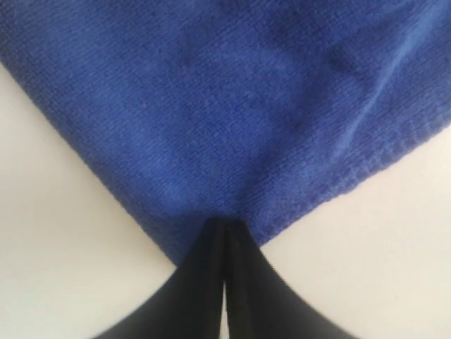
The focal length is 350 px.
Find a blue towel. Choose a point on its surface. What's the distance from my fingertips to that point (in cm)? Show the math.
Where the fingertips would meet: pixel (223, 246), depth: about 12.0 cm
Blue towel: pixel (232, 105), depth: about 10.9 cm
Ahead = object depth - fingertip depth = 10.9 - 12.0 = -1.1 cm
Right of the fingertips: about 0.3 cm
Down from the fingertips: about -4.7 cm
Straight-line distance = sqrt(ahead^2 + right^2 + down^2) = sqrt((-1.1)^2 + 0.3^2 + (-4.7)^2) = 4.8 cm
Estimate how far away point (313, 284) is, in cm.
13.0
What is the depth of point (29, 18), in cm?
10.0
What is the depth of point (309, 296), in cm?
13.1
